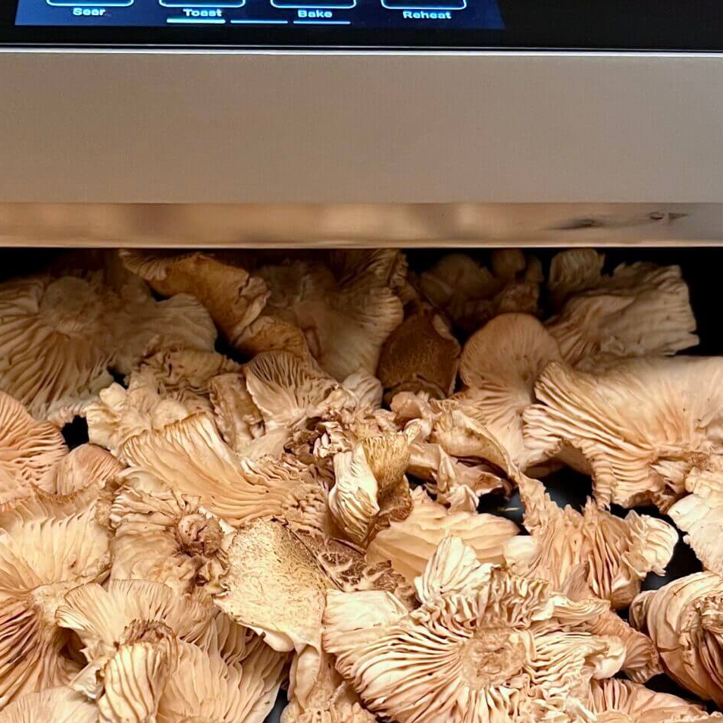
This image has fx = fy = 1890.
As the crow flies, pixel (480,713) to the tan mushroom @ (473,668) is 1.2 centimetres.
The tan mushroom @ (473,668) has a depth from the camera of 48.7 centimetres.
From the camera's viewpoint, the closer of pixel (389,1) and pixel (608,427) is pixel (389,1).
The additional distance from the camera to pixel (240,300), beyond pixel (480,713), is 11.1 centimetres.
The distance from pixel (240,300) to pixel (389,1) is 13.8 centimetres.
